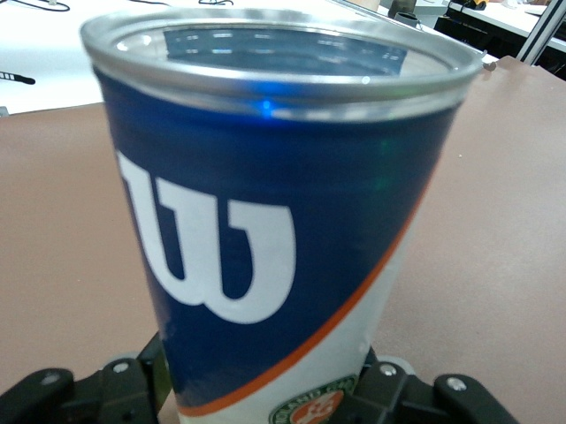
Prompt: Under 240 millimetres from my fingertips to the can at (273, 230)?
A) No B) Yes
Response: B

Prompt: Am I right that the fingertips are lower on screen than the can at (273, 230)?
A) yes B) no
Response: A

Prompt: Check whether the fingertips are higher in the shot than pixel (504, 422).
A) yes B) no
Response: A

